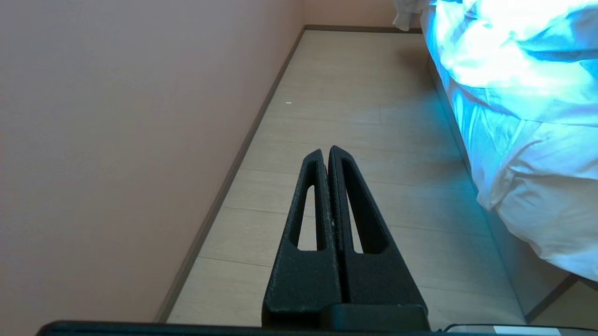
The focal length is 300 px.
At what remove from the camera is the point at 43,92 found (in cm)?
41.1

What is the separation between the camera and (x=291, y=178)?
3.777ft

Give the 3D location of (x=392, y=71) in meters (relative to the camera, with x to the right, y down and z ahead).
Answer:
(0.571, -0.625, 1.881)

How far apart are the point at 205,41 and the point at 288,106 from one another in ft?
2.396

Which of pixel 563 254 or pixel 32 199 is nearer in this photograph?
pixel 32 199

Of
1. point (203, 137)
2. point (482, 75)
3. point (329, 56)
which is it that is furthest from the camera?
point (329, 56)

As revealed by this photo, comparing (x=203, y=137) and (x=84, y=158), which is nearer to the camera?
(x=84, y=158)

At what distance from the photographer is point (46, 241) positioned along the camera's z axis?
434 mm

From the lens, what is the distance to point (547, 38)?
1.638 ft

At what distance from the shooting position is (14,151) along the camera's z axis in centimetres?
38.1

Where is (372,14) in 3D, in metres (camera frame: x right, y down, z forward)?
(0.567, -1.247, 2.391)

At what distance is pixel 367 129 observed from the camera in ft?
4.584

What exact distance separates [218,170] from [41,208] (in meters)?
0.615

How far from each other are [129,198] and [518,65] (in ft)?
2.529

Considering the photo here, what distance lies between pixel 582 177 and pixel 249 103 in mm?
1091

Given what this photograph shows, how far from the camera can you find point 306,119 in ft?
4.789

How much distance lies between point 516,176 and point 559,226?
9.9 cm

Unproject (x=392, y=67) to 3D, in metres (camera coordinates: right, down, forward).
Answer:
(0.583, -0.666, 1.930)

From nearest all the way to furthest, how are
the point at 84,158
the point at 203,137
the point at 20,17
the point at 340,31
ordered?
1. the point at 20,17
2. the point at 84,158
3. the point at 203,137
4. the point at 340,31

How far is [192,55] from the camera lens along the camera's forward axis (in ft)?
2.598

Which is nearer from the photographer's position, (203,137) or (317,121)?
(203,137)

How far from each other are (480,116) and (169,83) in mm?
700

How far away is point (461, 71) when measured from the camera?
2.298 ft
